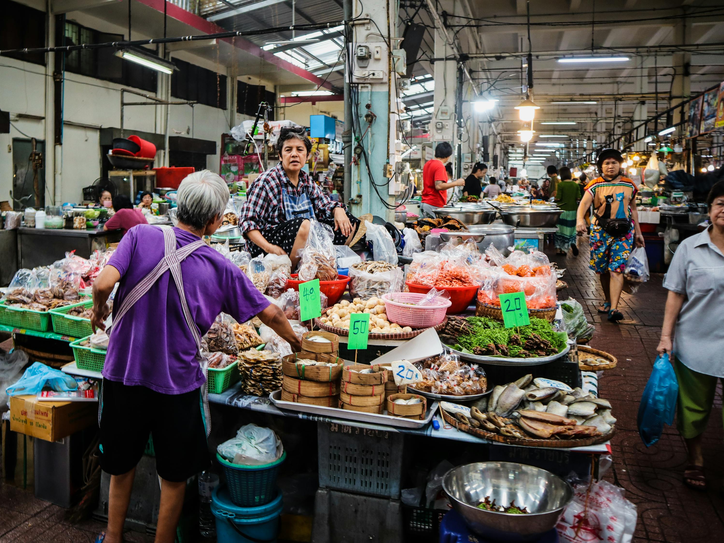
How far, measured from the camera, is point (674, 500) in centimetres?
334

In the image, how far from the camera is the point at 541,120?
29.7 m

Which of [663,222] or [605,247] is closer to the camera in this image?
[605,247]

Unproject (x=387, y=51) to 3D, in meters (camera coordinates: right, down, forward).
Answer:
(0.31, -2.67, 7.02)

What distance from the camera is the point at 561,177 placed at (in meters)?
13.4

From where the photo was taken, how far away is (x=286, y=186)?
173 inches

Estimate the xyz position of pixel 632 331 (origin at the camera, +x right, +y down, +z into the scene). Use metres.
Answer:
(3.22, 0.72, 6.91)

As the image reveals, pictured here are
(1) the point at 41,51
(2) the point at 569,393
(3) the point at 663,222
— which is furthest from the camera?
(3) the point at 663,222

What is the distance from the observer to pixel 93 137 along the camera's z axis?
45.3 ft

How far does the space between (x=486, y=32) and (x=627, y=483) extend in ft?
48.7

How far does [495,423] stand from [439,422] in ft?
0.81

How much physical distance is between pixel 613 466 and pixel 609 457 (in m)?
0.66

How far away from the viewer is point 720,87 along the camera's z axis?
13.5 meters

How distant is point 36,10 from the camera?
11799mm

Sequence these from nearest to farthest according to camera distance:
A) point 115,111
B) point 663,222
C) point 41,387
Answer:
point 41,387 < point 663,222 < point 115,111

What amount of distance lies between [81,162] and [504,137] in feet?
106

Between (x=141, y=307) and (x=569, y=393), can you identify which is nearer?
(x=141, y=307)

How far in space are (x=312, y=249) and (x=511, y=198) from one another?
7.61m

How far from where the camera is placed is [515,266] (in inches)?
160

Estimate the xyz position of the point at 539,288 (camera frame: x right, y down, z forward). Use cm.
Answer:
(108, 10, 354)

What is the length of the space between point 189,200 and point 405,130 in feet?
25.3

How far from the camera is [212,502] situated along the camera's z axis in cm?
276

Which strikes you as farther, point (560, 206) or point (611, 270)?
point (560, 206)
